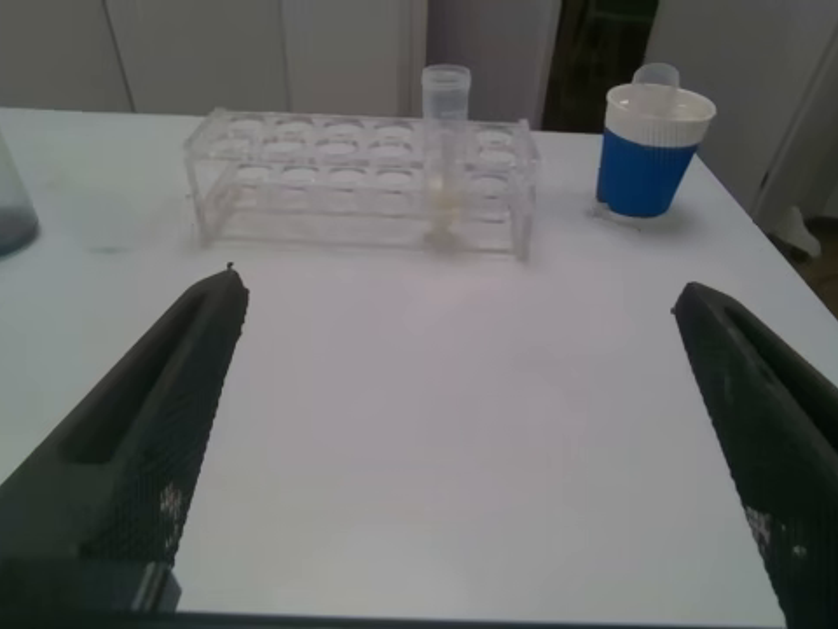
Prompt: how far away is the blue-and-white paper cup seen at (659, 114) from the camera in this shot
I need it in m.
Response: 0.405 metres, roughly.

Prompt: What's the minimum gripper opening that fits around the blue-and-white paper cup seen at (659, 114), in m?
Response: That'd be about 0.064 metres.

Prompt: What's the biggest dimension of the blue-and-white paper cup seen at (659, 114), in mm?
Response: 96 millimetres end to end.

